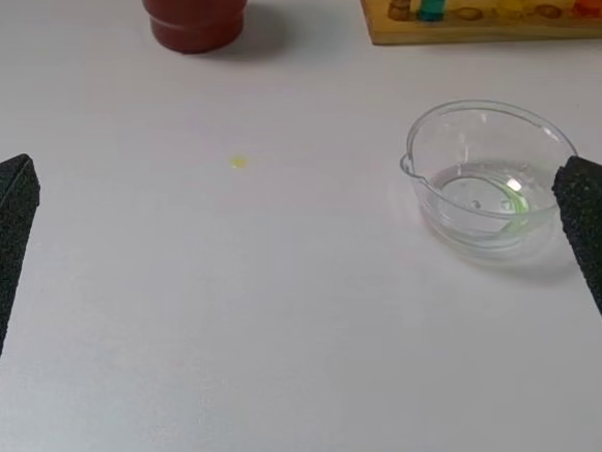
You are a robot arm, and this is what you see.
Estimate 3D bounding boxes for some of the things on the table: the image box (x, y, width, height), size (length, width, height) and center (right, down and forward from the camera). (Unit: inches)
clear glass bowl: [400, 101, 176, 157], [4.6, 3.5, 1.0], [4.2, -1.6, 15.6] in

